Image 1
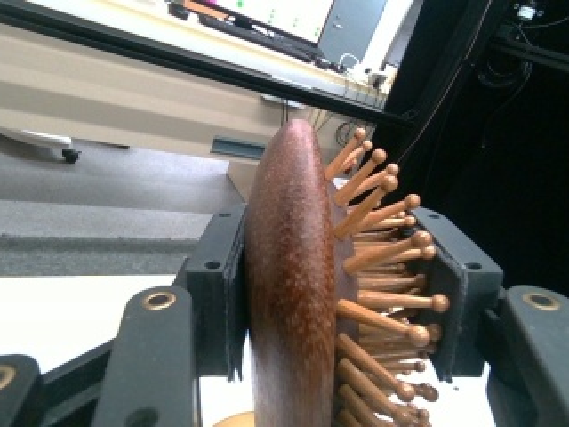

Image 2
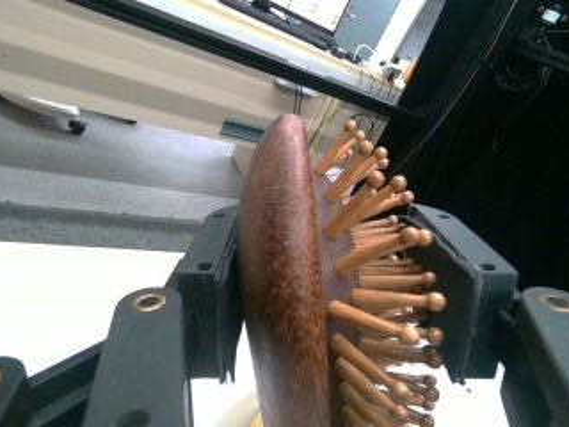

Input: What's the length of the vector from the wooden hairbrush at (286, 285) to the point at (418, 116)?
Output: Approximately 131.3 cm
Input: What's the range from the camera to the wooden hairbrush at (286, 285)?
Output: Approximately 7.2 cm
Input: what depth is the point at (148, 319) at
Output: Approximately 6.7 cm
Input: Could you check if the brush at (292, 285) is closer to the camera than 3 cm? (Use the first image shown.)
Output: No
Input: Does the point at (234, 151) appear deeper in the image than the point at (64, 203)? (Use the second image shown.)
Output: Yes
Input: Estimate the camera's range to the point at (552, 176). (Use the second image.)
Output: Approximately 114.2 cm
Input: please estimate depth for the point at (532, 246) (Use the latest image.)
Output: Approximately 116.7 cm
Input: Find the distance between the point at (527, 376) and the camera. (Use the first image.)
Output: Approximately 6.1 cm
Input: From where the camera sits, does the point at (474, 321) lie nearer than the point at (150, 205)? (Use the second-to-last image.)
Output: Yes
